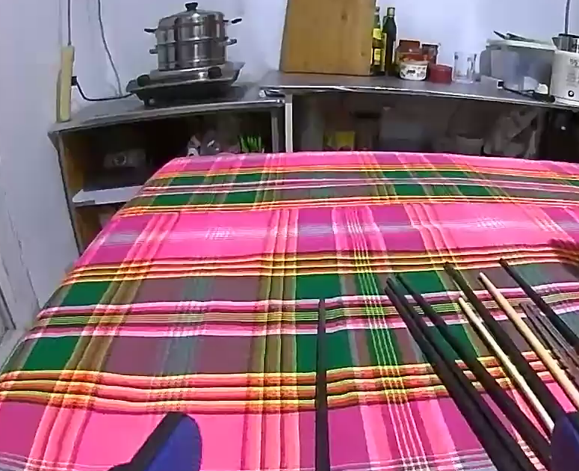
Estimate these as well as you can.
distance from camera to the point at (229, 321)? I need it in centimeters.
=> The camera is 31.6 cm from the point at (229, 321).
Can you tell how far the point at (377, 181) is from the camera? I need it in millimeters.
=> Around 575 mm.
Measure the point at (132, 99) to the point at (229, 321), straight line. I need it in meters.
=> I'd say 1.373 m.
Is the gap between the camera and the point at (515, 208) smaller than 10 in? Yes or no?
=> no
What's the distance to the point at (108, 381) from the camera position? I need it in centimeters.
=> It's roughly 26.6 cm from the lens.
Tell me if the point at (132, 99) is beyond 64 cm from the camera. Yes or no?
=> yes
